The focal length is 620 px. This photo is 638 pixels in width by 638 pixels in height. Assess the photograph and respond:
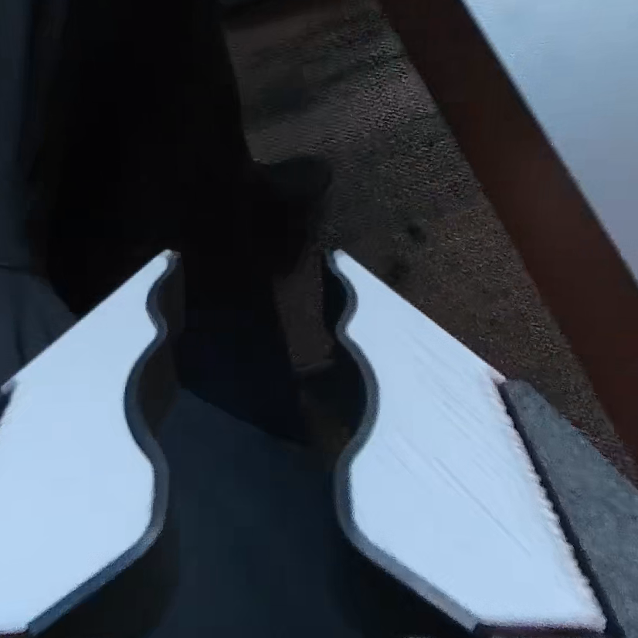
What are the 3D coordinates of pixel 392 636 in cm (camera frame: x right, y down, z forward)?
(0.8, 3.7, 7.3)

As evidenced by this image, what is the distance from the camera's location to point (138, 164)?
26.7cm

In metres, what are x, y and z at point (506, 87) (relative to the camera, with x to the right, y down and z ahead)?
(0.037, -0.046, 0.130)

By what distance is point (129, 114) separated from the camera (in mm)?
256

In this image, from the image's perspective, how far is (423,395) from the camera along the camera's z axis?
0.095 m

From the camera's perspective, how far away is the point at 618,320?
12.3 centimetres

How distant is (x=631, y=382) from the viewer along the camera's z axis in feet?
0.411

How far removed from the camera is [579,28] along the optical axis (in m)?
0.131

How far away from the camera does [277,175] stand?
2.823 feet

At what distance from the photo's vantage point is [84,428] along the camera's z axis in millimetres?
84

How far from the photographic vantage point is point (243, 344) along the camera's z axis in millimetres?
224
